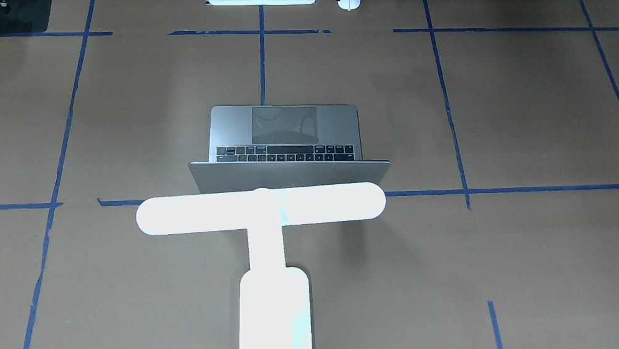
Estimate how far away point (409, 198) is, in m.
0.850
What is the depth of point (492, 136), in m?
0.917
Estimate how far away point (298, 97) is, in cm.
93.0
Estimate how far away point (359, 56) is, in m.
0.982
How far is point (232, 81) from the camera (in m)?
0.940
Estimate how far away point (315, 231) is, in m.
0.813
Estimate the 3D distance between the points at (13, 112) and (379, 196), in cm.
79.5
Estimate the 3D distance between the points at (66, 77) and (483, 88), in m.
0.914
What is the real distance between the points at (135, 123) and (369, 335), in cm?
60.6
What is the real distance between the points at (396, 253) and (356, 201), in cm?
37.0
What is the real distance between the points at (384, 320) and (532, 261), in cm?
30.6
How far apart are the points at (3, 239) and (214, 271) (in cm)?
38.9
